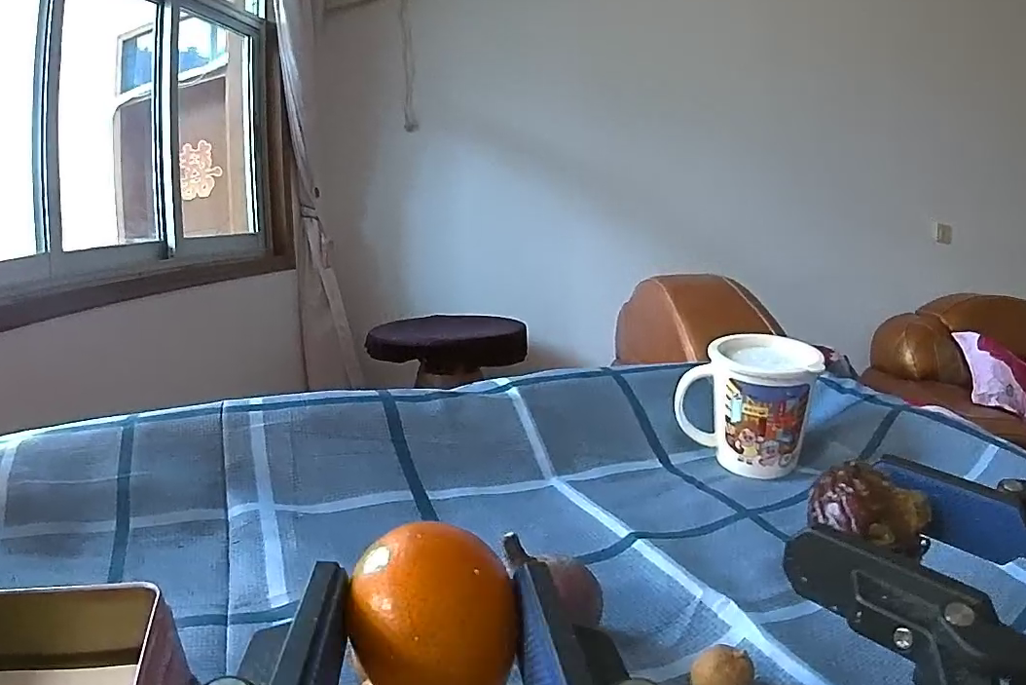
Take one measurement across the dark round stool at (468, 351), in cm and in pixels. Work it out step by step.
Physical span ~ 58.3 cm
Edges: (367, 351), (526, 351)
Span in pixels = 526 - 367 = 159 px
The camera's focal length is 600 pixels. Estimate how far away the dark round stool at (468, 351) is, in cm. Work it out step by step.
Depth = focal length * physical span / span in pixels = 600 * 58.3 / 159 = 220.0 cm
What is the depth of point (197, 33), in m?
1.74
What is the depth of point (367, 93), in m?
2.40
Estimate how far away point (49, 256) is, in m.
1.25
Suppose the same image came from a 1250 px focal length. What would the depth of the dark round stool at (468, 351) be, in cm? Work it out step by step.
Depth = focal length * physical span / span in pixels = 1250 * 58.3 / 159 = 458.3 cm
